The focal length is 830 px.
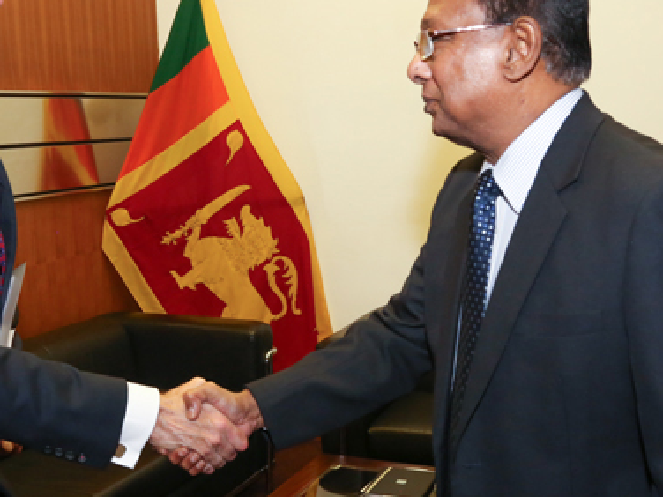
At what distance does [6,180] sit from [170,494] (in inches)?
63.0

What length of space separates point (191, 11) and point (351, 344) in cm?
220

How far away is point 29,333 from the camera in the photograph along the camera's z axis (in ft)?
10.7

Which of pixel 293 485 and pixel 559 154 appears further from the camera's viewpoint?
pixel 293 485

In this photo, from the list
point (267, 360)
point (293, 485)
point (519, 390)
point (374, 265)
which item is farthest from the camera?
point (374, 265)

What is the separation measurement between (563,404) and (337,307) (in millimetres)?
2660

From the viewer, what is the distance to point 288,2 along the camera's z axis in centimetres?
380

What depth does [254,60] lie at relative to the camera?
12.8 ft

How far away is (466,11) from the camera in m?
1.47

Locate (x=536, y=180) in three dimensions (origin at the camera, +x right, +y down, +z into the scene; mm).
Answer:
(321, -108, 1341)

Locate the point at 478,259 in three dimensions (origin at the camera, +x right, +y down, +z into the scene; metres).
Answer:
(0.25, 0.02, 1.45)

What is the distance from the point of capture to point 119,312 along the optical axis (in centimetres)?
348

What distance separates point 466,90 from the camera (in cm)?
150

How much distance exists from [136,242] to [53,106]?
0.68 meters

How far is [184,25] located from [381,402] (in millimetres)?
2299

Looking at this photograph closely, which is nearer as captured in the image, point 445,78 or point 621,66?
point 445,78

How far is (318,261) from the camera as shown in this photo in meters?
3.71

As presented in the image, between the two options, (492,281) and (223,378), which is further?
(223,378)

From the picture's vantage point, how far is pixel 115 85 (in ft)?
12.2

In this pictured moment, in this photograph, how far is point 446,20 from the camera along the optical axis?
1495 millimetres

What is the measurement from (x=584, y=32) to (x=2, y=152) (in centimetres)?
226

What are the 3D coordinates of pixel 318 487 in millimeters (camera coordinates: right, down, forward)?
(-46, 751, 2666)

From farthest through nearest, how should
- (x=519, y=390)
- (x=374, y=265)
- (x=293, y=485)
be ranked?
1. (x=374, y=265)
2. (x=293, y=485)
3. (x=519, y=390)
